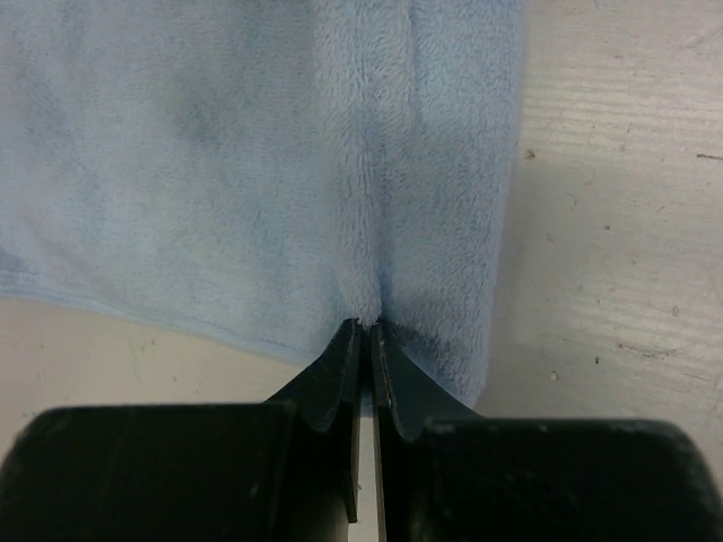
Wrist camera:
[request] Depth to the spot at (464,366), please. No need to be exact. Tell me briefly.
[reply] The spot at (464,366) sits about 147 mm away.
[request] Please compare the spot at (499,331) and the spot at (205,300) and say which is nearer to the camera. Tell me briefly.
[reply] The spot at (499,331), I think.
[request] The spot at (521,282): less than 200 mm from camera?
[reply] yes
[request] For this photo, is the spot at (150,294) or the spot at (547,138) closer to the camera? Tell me briefly.
[reply] The spot at (547,138), by the look of it.
[request] Can you tell how far the spot at (173,304) is from the camera? No need to be exact. Tell me briefly.
[reply] It's 202 mm away.
[request] What distance is there between the spot at (150,294) and the spot at (521,282)? No need to be exact. Tell me briefly.
[reply] My estimate is 163 mm.
[request] What is the distance between the spot at (205,300) and the spot at (499,331), measured point to point? No need to be exact. Tell me briefly.
[reply] It's about 126 mm.
